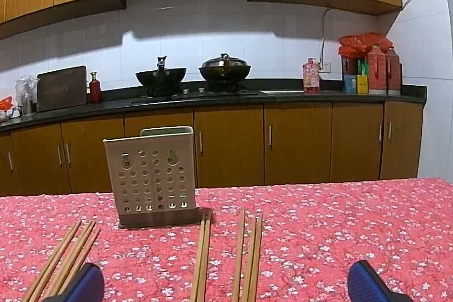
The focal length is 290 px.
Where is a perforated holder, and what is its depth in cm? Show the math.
Position in the image: (150, 166)
Endpoints: (111, 180), (193, 174)
Span in the image = sqrt((193 - 111)^2 + (180 - 174)^2) = 82 px
Real span: about 12.6 cm
Depth = focal length * real span / span in the image = 290 * 12.6 / 82 = 44.6 cm
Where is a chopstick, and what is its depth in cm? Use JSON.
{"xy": [240, 229], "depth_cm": 43.0}
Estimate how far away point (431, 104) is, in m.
1.580
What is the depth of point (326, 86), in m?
2.097
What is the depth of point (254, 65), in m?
2.009
